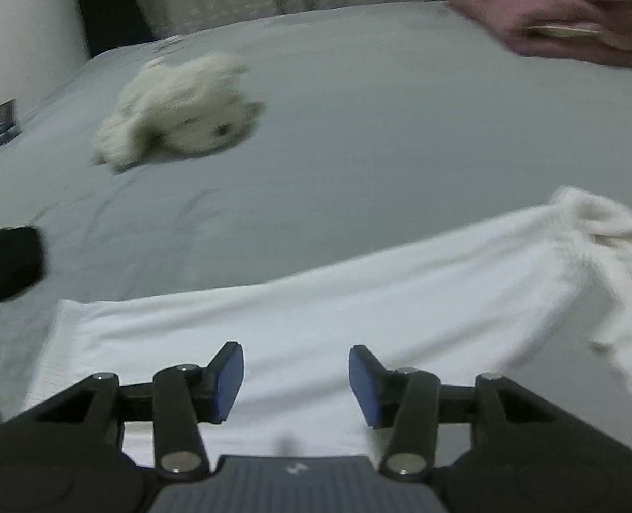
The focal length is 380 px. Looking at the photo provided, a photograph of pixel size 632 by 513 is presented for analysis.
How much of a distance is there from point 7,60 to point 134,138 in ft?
5.425

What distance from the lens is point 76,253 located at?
1.146 feet

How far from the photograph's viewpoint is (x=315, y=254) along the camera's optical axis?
0.971ft

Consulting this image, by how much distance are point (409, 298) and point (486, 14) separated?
76.1cm

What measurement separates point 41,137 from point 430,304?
36.21 inches

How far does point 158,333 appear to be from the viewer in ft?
0.860

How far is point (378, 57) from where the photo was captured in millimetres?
632

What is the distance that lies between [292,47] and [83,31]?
1.842m

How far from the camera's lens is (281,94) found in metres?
0.553

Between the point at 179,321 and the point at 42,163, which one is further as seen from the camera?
the point at 42,163

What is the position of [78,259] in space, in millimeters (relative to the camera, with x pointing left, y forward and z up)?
(243, 341, -3)

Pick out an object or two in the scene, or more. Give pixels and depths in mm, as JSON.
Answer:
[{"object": "white plush toy", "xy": [183, 107], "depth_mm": 411}, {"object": "bed", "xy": [395, 123], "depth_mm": 432}, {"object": "white garment", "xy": [343, 309], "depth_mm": 255}]

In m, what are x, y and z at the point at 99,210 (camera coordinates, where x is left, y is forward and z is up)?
(0.254, 0.401, 0.055)

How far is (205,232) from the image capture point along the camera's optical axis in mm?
337

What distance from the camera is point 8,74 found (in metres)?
1.238

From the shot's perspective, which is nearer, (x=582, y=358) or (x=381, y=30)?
(x=582, y=358)

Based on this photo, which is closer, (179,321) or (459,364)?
(459,364)

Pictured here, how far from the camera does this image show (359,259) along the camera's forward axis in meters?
0.283
